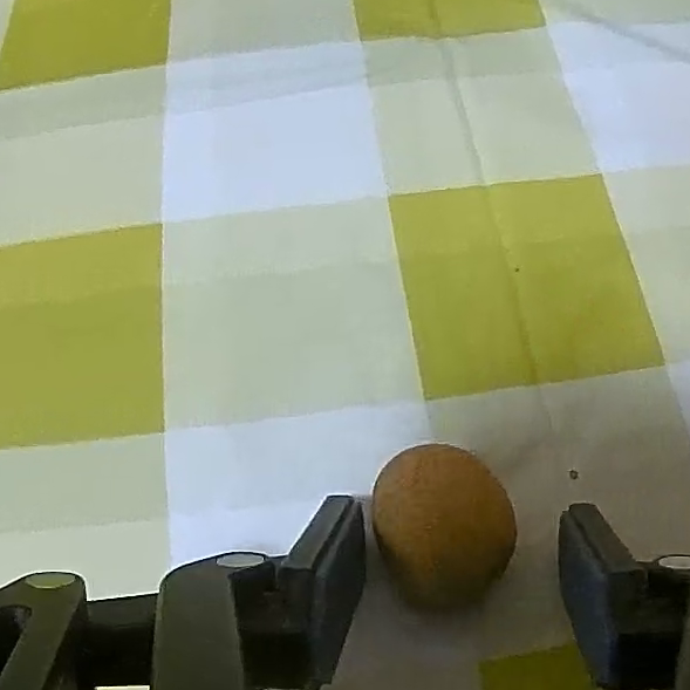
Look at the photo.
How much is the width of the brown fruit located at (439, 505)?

1.0 inches

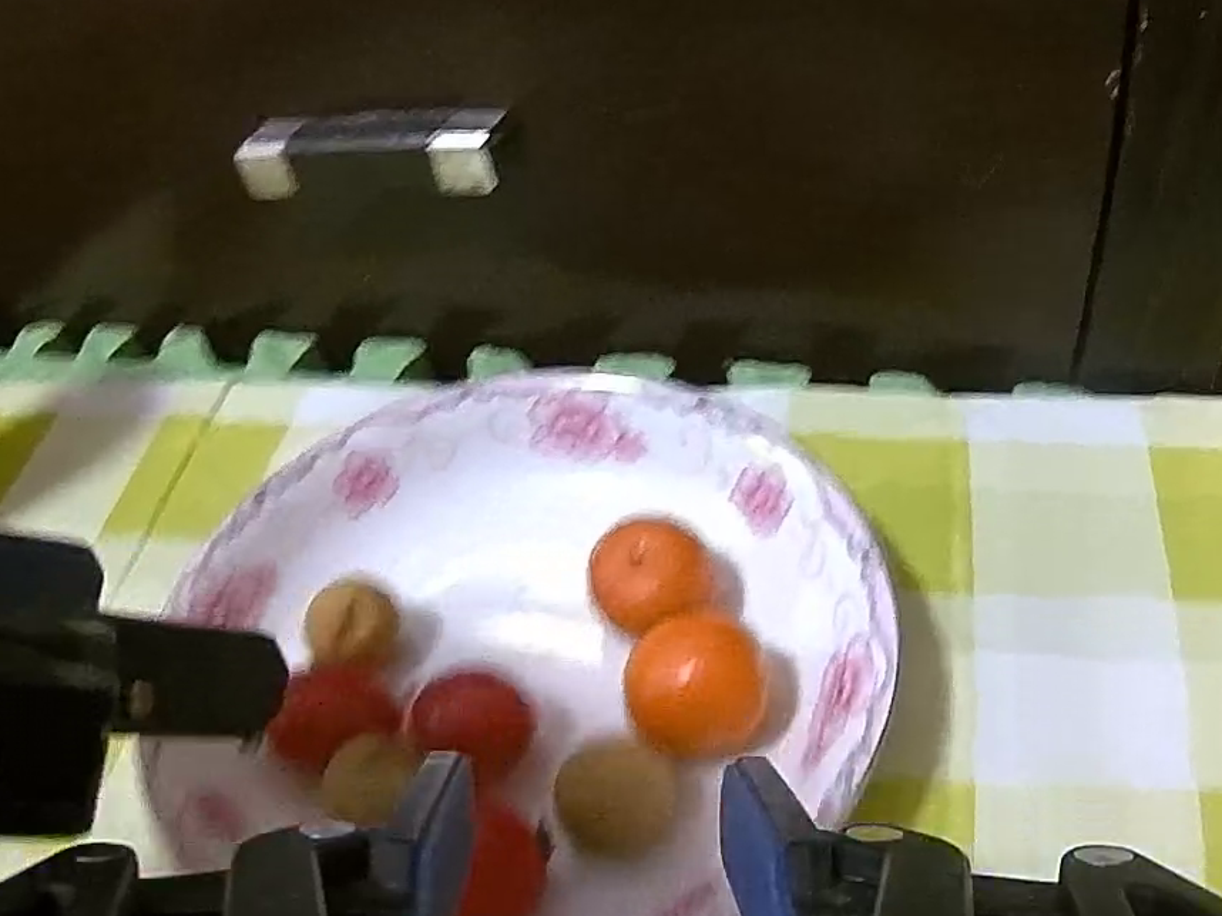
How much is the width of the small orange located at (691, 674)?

1.2 inches

